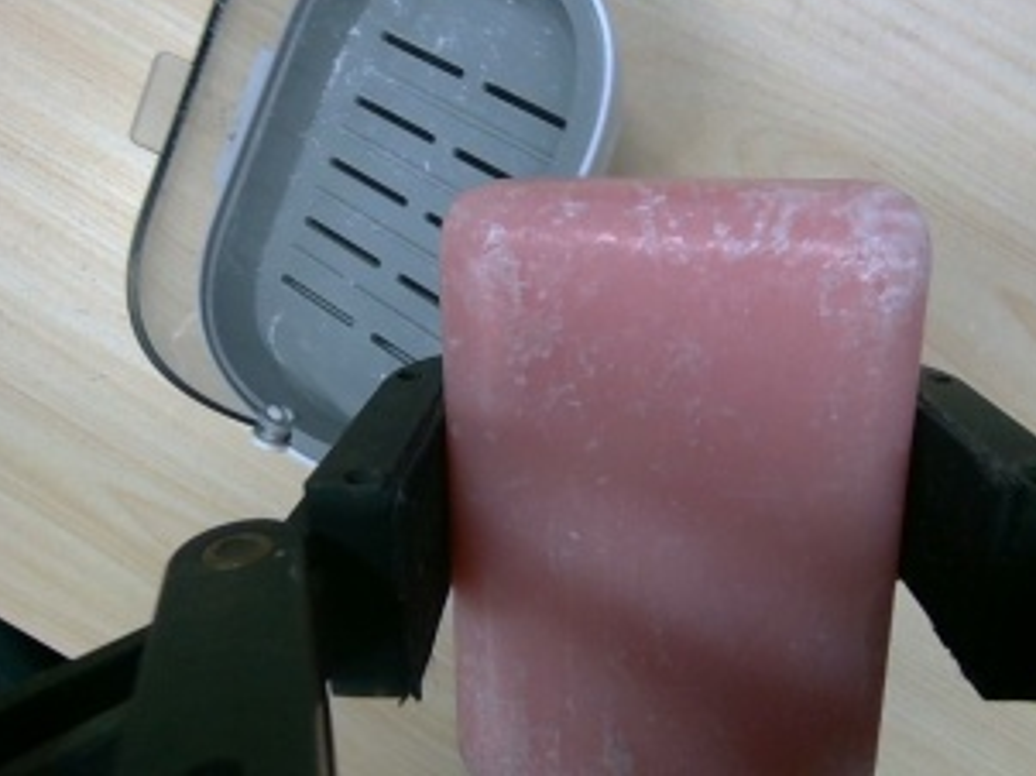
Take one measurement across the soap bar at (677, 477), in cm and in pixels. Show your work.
Actual size ≈ 4.5 cm
Opposite edges: (451, 477), (903, 477)
Size in the image = 903 - 451 = 452 px
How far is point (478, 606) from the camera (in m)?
0.08
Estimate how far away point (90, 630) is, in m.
0.25
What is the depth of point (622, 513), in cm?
7.2
